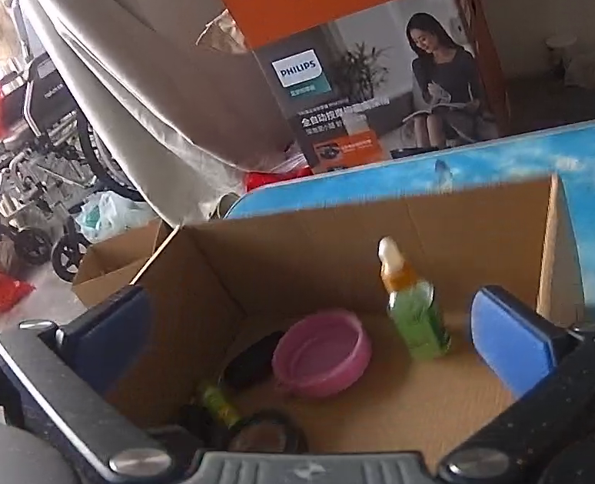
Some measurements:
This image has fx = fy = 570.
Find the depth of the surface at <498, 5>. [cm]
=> About 152.9 cm.
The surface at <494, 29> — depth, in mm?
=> Maybe 1583 mm.
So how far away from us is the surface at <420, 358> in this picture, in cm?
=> Depth: 40.9 cm.
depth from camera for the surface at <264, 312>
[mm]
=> Approximately 521 mm.
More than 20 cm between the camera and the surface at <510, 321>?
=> nope
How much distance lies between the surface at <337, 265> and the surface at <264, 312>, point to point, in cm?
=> roughly 10.8 cm
